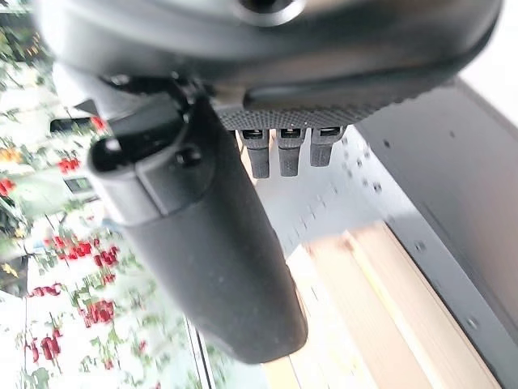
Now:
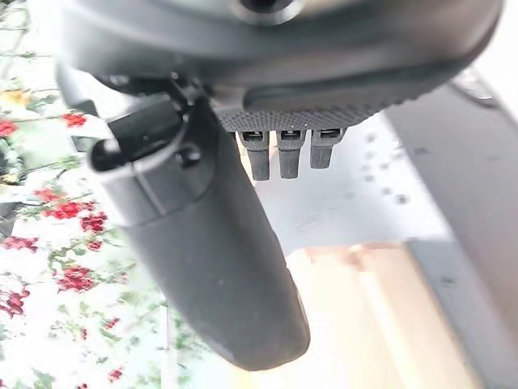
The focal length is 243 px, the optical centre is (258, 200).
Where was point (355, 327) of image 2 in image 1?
[356, 300]
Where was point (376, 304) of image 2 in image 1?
[371, 279]
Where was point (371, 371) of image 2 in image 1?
[375, 332]
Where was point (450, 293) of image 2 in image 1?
[426, 259]
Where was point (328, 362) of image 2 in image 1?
[339, 332]
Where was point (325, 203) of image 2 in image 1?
[316, 201]
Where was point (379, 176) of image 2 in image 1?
[354, 173]
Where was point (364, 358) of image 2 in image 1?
[368, 323]
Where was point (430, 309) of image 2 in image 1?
[414, 275]
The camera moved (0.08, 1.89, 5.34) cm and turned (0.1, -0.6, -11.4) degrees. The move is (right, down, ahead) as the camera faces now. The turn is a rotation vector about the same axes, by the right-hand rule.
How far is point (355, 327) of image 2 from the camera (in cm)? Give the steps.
Same point in image 1: (356, 300)
Lens distortion: small
Corrected for the turn = (356, 300) rotated by (-0.1, 0.6, 11.4) degrees = (337, 319)
Parallax in x = 337 - 355 = -18 px
Pixels from centre = 337 - 258 = 79 px
Depth = (focal length * move right - pixels from centre * move ahead) / parallax = (243 * 0.08 - 79 * 5.34) / (-18) = (19.44 - 421.86) / (-18) = -402.42 / (-18) = 22.4 cm
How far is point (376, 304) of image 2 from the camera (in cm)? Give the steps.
Same point in image 1: (371, 279)
Lens distortion: small
Corrected for the turn = (371, 279) rotated by (-0.1, 0.6, 11.4) degrees = (356, 301)
Parallax in x = 356 - 376 = -20 px
Pixels from centre = 356 - 258 = 98 px
Depth = (focal length * move right - pixels from centre * move ahead) / parallax = (243 * 0.08 - 98 * 5.34) / (-20) = (19.44 - 523.32) / (-20) = -503.88 / (-20) = 25.2 cm
